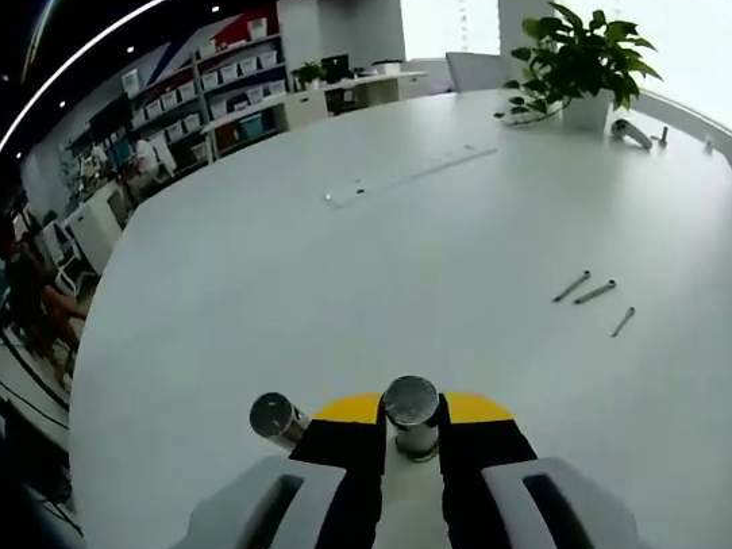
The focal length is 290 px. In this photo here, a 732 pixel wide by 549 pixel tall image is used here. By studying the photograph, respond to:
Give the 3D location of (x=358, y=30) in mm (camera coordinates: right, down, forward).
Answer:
(-343, -4456, 3876)

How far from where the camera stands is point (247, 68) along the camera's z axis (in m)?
3.60

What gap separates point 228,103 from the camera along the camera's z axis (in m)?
3.83

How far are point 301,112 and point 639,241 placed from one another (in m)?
2.80

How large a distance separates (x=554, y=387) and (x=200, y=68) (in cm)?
549.7

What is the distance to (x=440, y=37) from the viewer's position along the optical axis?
2627mm

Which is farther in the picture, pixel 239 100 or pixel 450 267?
pixel 239 100

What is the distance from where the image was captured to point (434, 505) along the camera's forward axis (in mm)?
109

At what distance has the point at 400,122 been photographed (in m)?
0.64

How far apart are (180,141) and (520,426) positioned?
5418 millimetres

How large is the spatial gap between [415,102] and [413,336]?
94.6cm

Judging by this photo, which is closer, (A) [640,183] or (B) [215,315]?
(B) [215,315]

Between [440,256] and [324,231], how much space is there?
13.1 centimetres

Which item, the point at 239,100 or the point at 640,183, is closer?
the point at 640,183

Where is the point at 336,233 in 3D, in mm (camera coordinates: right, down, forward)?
(-31, -43, 302)

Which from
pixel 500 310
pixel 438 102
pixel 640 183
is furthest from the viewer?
pixel 438 102

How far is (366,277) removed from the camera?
0.24 meters

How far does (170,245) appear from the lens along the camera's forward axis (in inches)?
14.85

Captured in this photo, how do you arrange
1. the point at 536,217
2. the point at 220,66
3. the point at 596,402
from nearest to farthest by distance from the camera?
the point at 596,402
the point at 536,217
the point at 220,66

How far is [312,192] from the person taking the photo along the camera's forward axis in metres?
0.40

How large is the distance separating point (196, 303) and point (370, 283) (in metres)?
0.18

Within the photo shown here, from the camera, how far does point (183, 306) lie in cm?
26.1

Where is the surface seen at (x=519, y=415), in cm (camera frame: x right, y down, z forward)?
(8.5, 8.2, 13.3)
